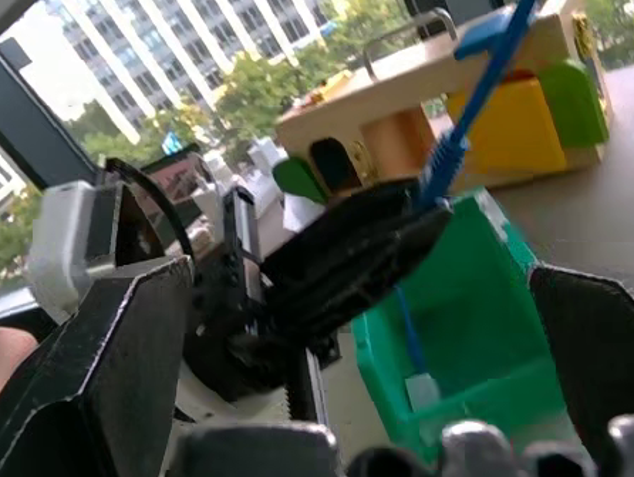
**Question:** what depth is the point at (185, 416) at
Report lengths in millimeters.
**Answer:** 213 millimeters

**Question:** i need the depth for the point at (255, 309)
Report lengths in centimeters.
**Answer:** 19.1 centimeters

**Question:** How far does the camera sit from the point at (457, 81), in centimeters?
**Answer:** 50.8 centimeters

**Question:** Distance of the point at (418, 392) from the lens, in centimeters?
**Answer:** 33.4 centimeters

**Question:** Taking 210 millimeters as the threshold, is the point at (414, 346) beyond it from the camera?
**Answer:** Yes

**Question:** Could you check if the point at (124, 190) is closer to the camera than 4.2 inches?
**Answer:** No

